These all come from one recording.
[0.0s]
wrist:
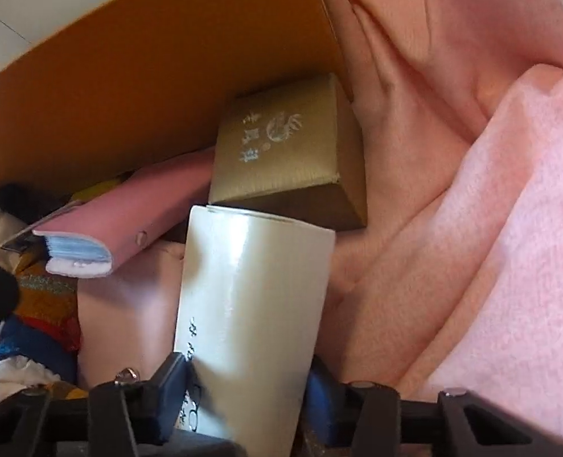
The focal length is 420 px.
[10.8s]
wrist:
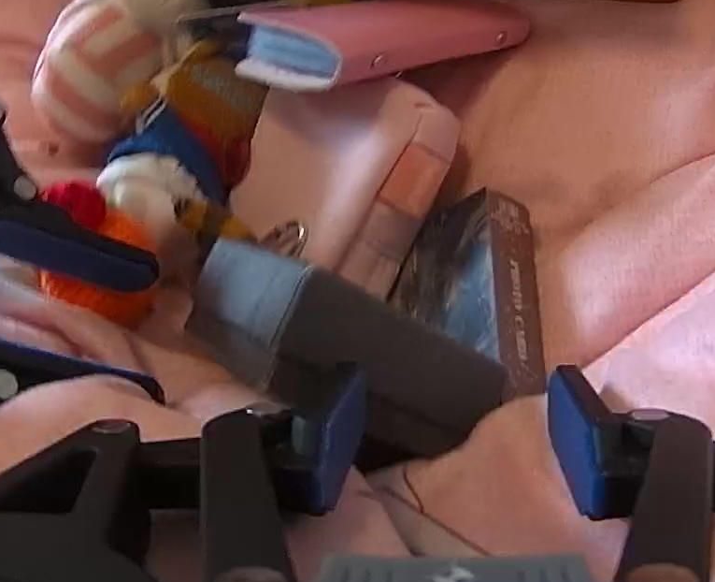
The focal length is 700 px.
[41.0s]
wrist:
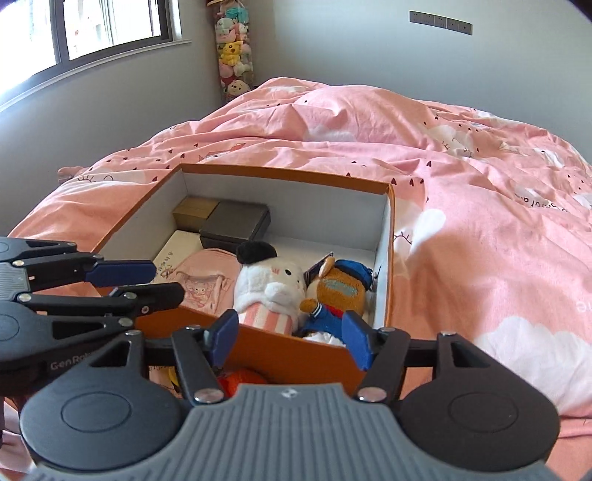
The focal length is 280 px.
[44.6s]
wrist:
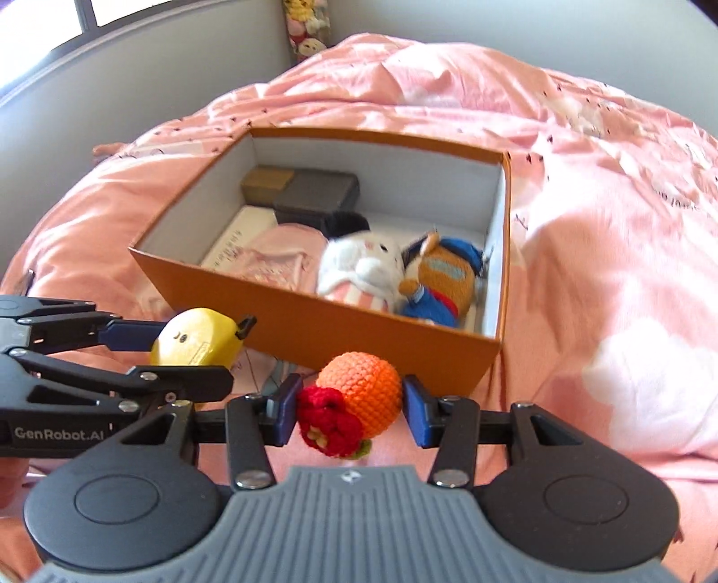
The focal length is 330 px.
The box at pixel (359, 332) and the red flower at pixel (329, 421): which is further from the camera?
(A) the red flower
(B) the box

B

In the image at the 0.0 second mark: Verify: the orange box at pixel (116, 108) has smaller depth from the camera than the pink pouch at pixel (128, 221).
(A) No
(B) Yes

A

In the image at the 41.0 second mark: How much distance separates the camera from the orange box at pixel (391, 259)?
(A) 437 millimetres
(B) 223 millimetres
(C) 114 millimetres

B

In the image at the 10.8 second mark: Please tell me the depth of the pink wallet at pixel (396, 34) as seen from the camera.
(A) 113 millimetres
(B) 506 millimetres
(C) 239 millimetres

C

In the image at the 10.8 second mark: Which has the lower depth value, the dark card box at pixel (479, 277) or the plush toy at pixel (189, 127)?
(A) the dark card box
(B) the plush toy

A

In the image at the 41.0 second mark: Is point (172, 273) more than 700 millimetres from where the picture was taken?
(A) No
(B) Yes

A

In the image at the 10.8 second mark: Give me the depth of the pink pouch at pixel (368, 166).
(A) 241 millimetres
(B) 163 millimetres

A

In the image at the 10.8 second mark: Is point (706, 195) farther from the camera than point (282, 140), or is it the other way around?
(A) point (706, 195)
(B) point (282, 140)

B

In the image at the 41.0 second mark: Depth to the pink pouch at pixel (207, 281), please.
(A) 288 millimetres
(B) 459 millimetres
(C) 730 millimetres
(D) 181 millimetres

A

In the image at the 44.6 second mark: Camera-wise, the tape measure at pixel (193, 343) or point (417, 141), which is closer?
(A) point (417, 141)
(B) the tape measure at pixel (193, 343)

B

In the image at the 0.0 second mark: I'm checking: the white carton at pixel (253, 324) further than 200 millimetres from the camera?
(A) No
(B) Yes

A

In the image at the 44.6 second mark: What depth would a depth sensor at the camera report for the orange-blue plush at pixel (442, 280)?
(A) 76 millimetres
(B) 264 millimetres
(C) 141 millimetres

B

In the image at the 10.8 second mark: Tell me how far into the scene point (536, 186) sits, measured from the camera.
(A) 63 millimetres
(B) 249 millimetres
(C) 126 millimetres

B

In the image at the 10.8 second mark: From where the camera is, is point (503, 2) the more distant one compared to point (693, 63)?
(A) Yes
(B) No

A

